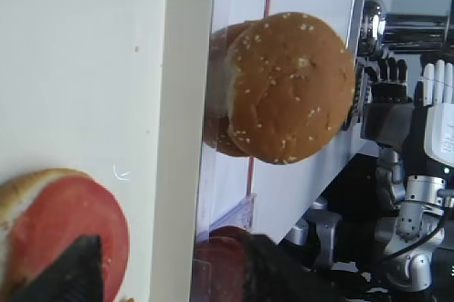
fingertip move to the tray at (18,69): left by 0.05 meters, up by 0.04 meters and forward by 0.06 meters
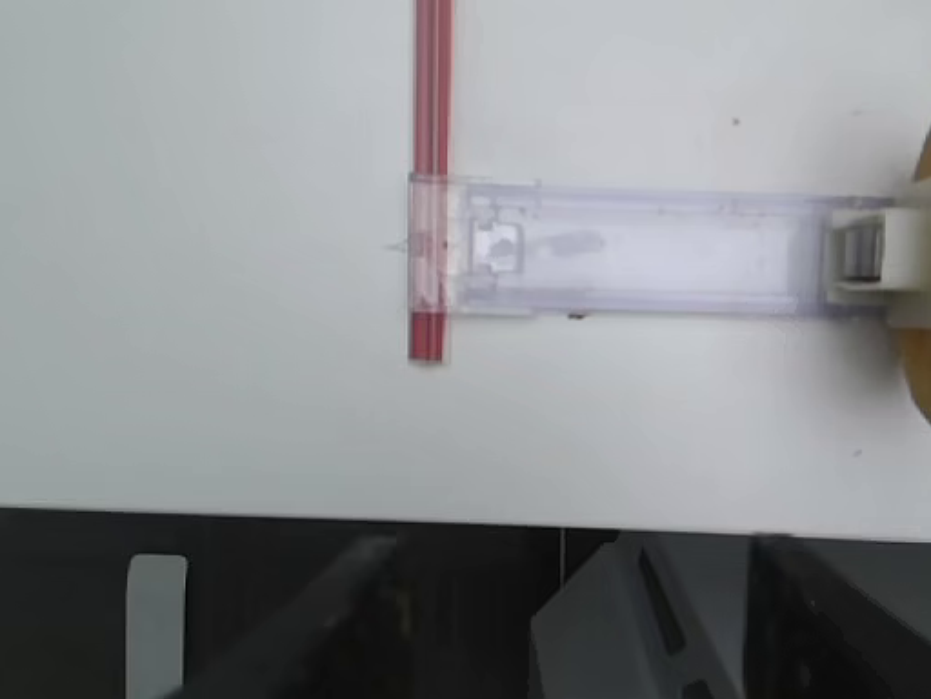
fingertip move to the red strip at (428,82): left by 0.04 meters, up by 0.06 meters and forward by 0.17 meters
